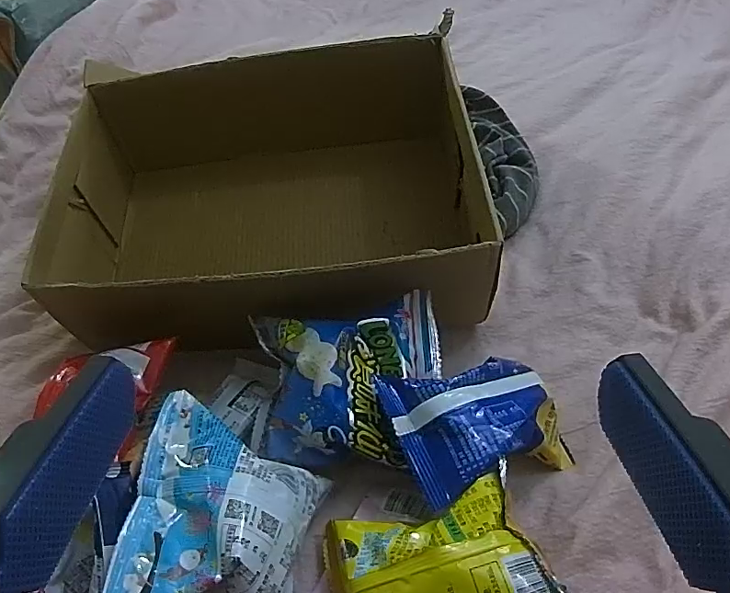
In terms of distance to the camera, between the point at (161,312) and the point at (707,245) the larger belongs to the point at (707,245).
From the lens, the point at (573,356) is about 35.0 centimetres away.
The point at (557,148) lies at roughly 50.8 centimetres from the camera.
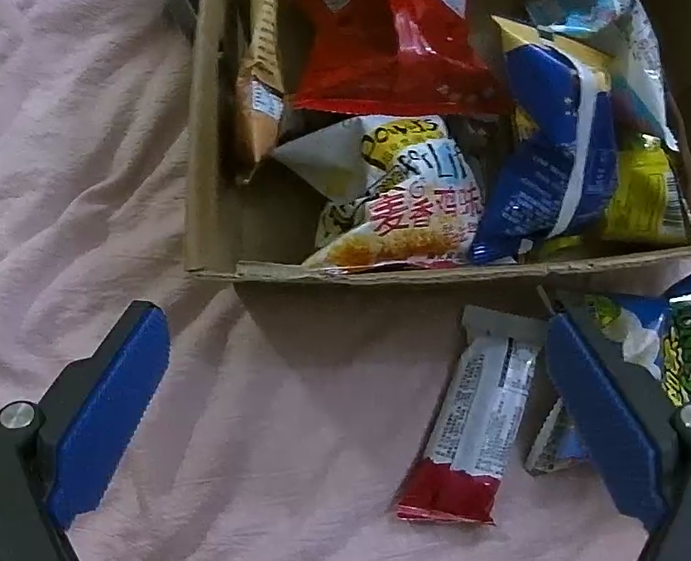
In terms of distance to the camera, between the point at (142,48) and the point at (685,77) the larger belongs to the point at (142,48).
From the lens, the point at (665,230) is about 23.1 centimetres away.
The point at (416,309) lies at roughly 24.3 centimetres from the camera.
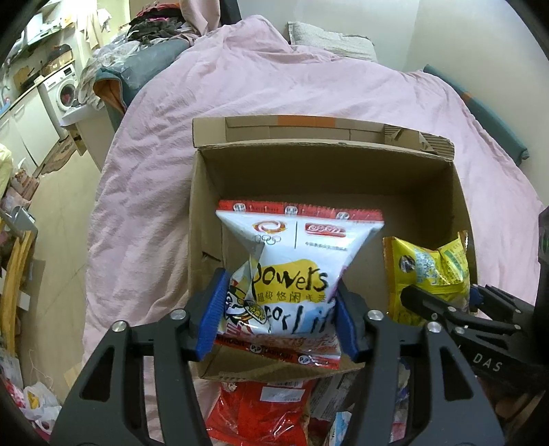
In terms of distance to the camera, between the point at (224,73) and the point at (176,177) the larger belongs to the point at (224,73).
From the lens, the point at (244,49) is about 59.6 centimetres away.
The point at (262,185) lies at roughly 22.9 centimetres from the camera.
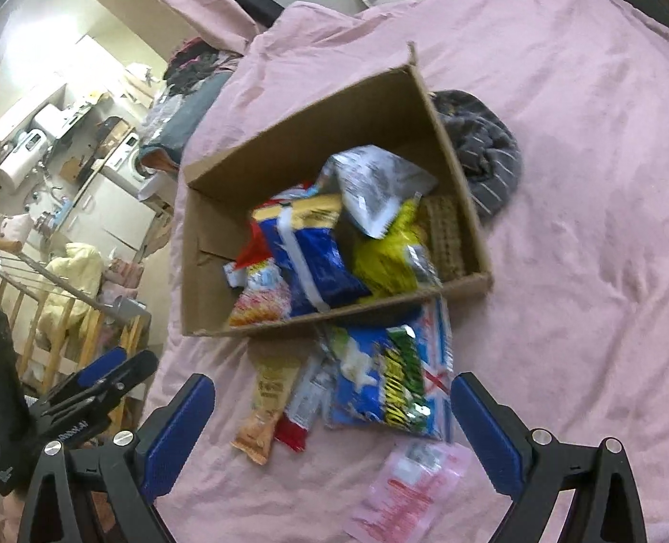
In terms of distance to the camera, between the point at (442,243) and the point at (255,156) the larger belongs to the point at (255,156).
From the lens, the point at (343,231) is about 24.3 centimetres away.
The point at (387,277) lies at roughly 23.3 centimetres from the camera.
